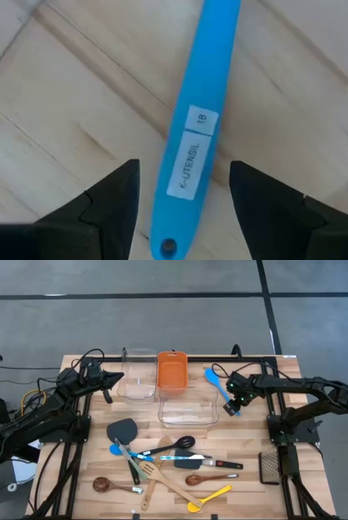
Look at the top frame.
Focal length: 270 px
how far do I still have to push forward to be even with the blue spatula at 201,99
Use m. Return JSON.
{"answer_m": 0.011}
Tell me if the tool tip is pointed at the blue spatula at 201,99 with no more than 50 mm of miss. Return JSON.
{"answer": true}
